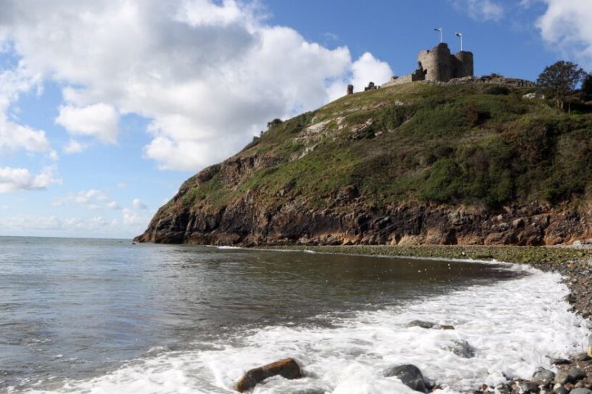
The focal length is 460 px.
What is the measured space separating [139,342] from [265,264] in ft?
73.9

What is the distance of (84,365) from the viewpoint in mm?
8311

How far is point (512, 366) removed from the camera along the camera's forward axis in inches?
302

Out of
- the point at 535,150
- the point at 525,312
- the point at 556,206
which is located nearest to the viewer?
the point at 525,312

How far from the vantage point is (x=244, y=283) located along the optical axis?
21.4m

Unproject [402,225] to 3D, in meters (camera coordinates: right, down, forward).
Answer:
(12.56, 3.40, 53.75)

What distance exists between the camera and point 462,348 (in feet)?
28.4

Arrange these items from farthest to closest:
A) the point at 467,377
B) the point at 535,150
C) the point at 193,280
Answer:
the point at 535,150 → the point at 193,280 → the point at 467,377

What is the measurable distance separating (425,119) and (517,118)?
14376 millimetres

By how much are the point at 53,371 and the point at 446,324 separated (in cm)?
862

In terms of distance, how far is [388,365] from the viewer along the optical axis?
7.89m

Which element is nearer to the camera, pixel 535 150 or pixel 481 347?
pixel 481 347

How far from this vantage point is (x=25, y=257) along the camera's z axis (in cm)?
4286

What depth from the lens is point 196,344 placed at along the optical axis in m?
9.87

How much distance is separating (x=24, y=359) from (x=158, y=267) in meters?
23.5

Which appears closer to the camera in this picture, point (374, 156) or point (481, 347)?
point (481, 347)

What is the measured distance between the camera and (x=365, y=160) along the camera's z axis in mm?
67108

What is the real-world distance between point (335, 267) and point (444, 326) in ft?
61.7

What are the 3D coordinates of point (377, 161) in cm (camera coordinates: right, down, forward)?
(1172, -508, 6598)

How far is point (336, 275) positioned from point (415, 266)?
778 cm

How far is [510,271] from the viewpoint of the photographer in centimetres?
2654

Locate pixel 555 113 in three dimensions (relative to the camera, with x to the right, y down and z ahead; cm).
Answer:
(3811, -1222, 6716)
